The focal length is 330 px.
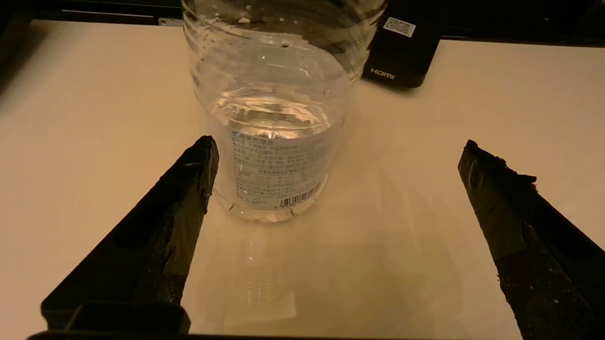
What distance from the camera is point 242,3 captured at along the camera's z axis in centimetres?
10.4

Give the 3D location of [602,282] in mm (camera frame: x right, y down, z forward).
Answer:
(64, 24, 68)

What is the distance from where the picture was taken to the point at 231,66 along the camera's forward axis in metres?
0.118

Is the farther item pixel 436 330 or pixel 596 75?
pixel 596 75

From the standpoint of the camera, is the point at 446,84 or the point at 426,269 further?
the point at 446,84

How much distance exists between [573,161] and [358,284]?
0.202 metres

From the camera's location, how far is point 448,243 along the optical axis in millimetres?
186

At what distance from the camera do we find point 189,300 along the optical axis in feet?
0.499

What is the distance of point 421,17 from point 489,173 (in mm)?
243

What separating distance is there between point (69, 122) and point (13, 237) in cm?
7.8

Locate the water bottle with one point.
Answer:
[278,85]

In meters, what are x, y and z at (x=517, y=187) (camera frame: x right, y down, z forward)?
(0.066, 0.005, 0.098)

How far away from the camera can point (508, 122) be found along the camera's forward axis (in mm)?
259

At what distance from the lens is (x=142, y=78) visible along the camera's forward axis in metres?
0.239

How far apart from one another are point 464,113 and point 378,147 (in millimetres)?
89

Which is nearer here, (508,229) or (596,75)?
(508,229)

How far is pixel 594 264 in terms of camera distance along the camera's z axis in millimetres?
72

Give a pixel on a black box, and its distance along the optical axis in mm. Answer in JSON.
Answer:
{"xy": [400, 59], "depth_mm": 263}

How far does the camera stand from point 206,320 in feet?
0.485
